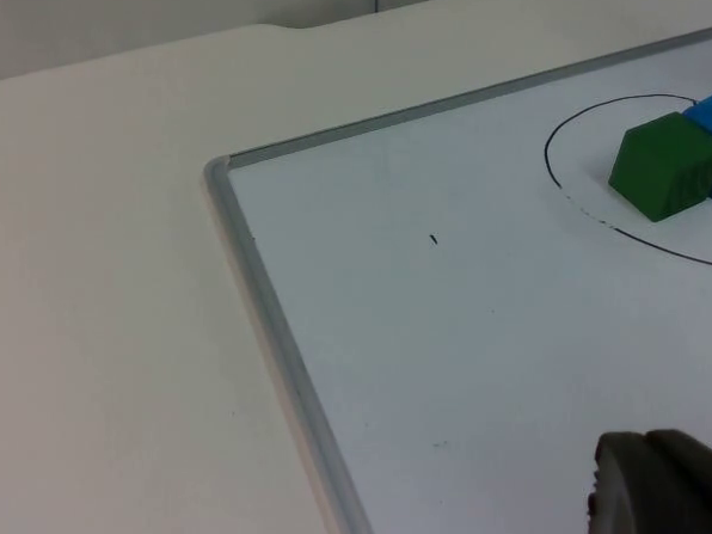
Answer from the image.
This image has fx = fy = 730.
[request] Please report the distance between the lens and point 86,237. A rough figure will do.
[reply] 537 millimetres.
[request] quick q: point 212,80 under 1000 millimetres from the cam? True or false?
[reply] True.
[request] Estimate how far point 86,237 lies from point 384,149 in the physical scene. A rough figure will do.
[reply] 239 millimetres.
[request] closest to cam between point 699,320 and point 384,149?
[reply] Point 699,320.
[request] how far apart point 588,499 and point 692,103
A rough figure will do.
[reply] 394 millimetres.
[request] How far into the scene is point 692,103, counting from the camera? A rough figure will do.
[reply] 634 millimetres.
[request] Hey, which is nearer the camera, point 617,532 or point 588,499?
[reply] Point 617,532.
